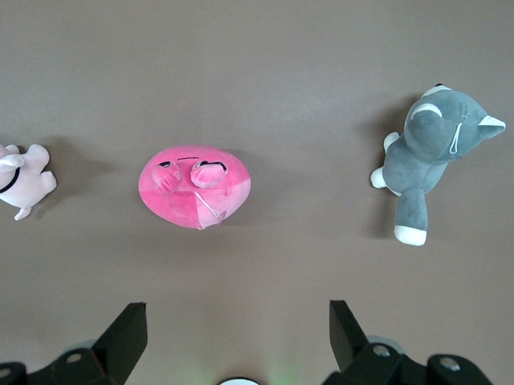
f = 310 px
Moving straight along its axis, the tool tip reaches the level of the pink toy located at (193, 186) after 0.311 meters.
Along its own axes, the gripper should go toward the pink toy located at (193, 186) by 0.084 meters left and 0.035 meters up.
